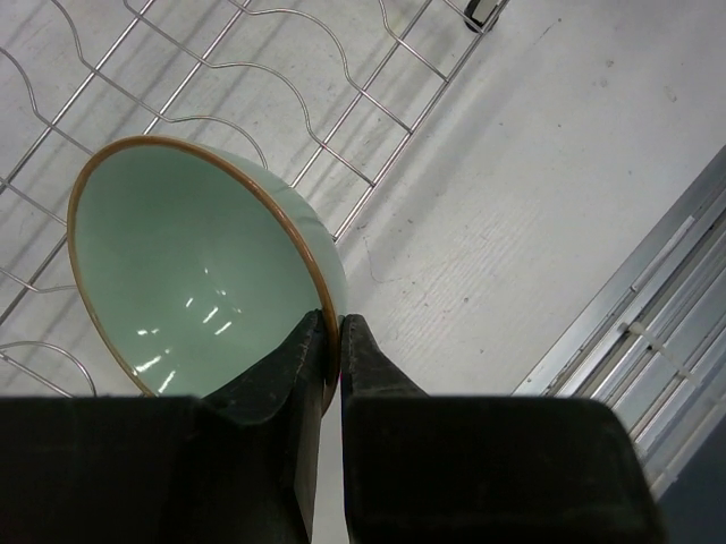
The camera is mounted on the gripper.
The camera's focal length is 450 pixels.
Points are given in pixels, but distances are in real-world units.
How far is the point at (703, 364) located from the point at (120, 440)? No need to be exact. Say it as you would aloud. Sixteen inches.
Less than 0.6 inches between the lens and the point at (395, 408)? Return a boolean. False
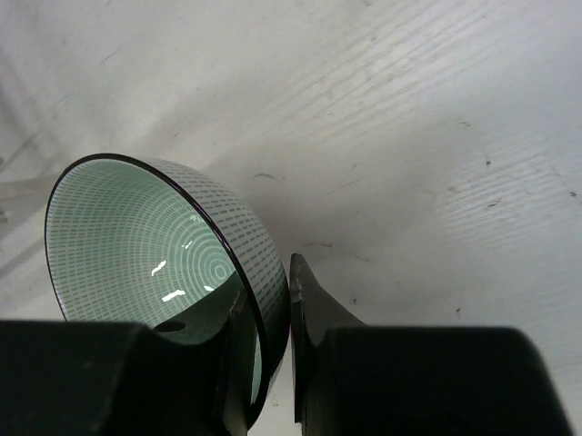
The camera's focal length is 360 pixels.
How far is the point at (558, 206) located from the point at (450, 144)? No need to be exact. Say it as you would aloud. Two inches.
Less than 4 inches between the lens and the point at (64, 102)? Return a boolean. False
